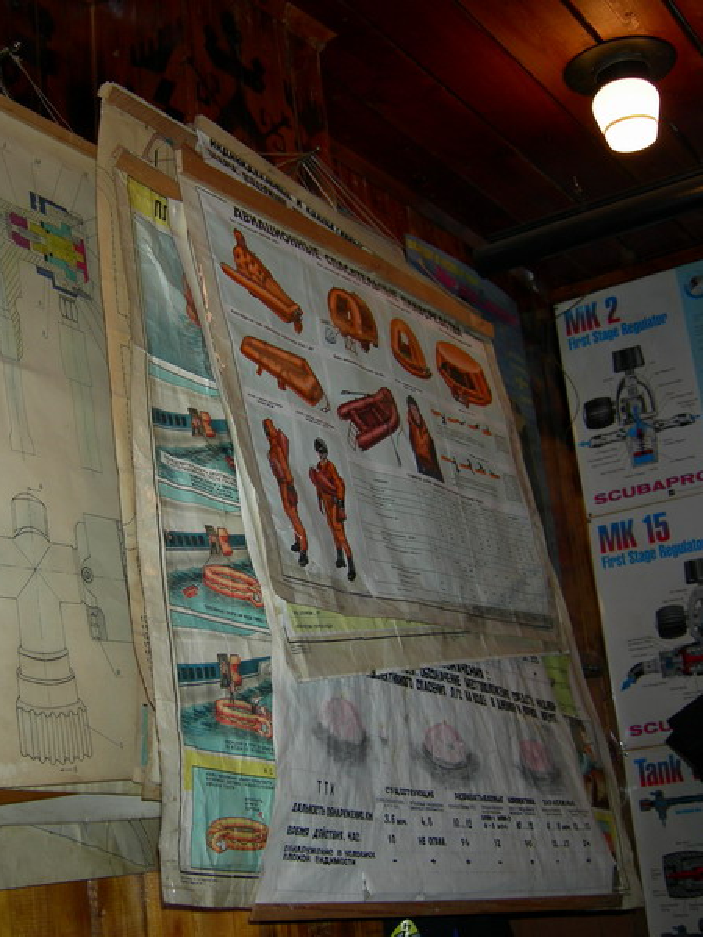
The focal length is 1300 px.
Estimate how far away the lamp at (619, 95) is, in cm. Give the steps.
Opposite edges: (622, 37), (622, 155)
True size ≈ 20.7 cm
Size in pixels = 155 - 37 = 118 px
Depth = focal length · true size / size in pixels = 1300 · 20.7 / 118 = 228.1 cm
